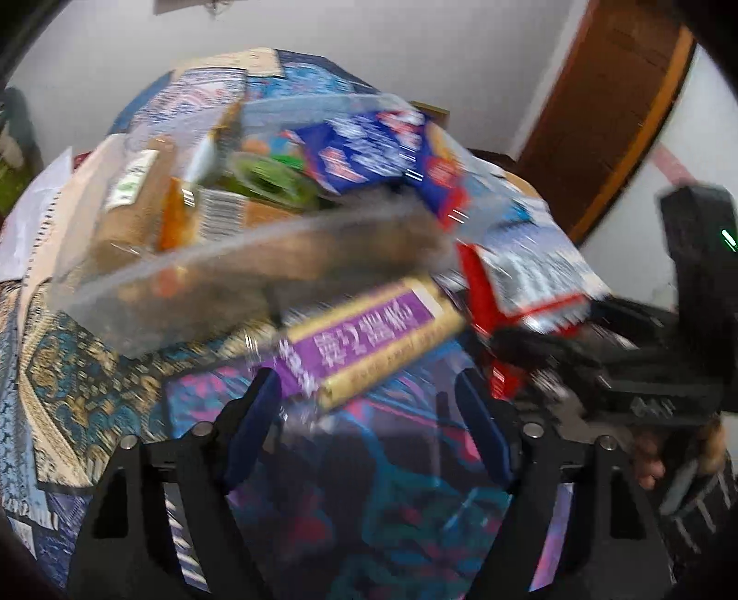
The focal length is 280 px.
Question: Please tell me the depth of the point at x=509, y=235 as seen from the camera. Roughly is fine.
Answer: 25 cm

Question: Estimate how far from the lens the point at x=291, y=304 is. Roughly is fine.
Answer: 15 cm

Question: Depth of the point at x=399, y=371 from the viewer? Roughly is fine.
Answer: 15 cm

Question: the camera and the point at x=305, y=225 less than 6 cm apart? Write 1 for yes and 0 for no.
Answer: 0

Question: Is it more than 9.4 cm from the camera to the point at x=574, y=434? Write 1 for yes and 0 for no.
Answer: 1

